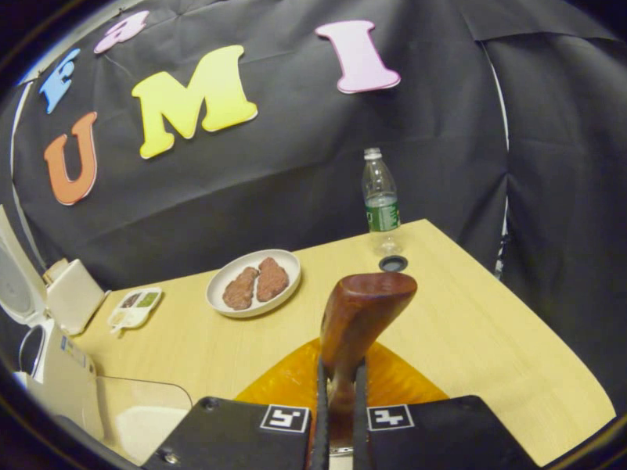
[INFO] farther object (the spot at pixel <523, 378> | the spot at pixel <473, 307>): spot at pixel <473, 307>
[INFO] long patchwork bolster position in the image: No long patchwork bolster in this image.
[INFO] more remote of the spot at pixel <294, 62> and the spot at pixel <282, 409>: spot at pixel <294, 62>
